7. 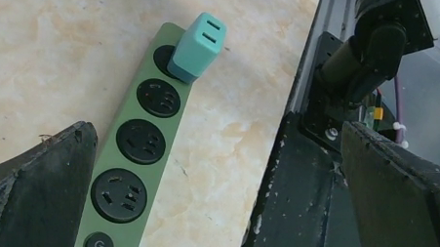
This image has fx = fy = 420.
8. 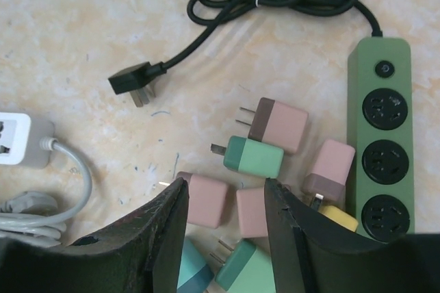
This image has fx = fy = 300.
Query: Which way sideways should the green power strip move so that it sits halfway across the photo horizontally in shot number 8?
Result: left
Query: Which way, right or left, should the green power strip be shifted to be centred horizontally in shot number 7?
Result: right
